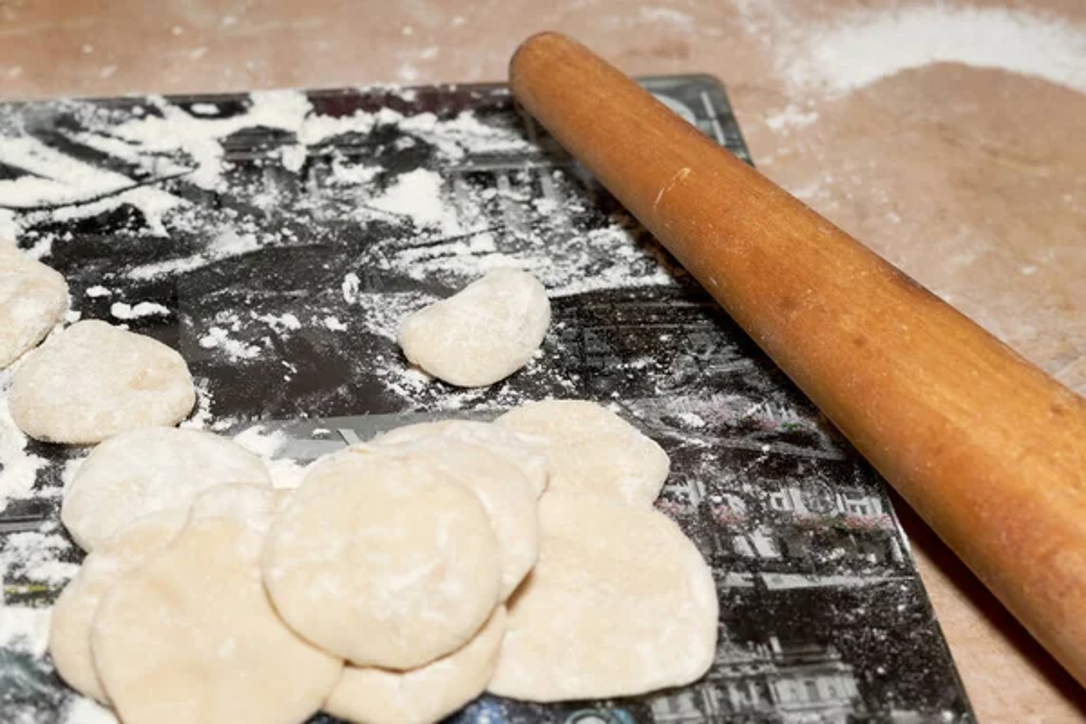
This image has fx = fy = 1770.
Distance from camera: which is greater, pixel (694,198) or the circular dough piece at (382,560)? Answer in a sentence.
Of pixel (694,198) and the circular dough piece at (382,560), the camera is farther from pixel (694,198).
How far are the circular dough piece at (382,560) and pixel (4,614) from each other? Use inches. Answer in a sentence.
The estimated distance from pixel (4,614) to the circular dough piece at (382,560) is 5.4 in.
Between pixel (666,277) and pixel (4,614), what's closest to the camera? Answer in a sentence.
When pixel (666,277) and pixel (4,614) are compared by distance to the camera, the closer is pixel (4,614).
Compute the depth of pixel (122,143) in camera coordinates. Use inches. Answer in a sentence.
Pixel (122,143) lies at roughly 30.2 in from the camera.
